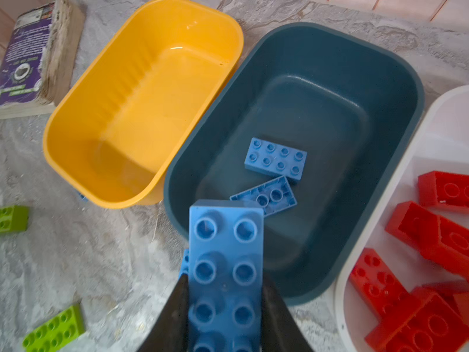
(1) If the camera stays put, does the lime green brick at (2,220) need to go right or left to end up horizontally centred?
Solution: Right
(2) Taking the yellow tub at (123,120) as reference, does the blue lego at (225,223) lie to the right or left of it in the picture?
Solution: Right
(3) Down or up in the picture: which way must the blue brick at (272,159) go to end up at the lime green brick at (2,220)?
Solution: Down
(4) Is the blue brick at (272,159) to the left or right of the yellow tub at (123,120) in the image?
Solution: Right
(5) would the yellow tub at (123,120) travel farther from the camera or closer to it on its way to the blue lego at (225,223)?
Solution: Closer
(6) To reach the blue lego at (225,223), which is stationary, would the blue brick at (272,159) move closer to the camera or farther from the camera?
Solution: Closer
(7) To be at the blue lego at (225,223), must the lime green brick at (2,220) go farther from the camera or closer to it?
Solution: Closer
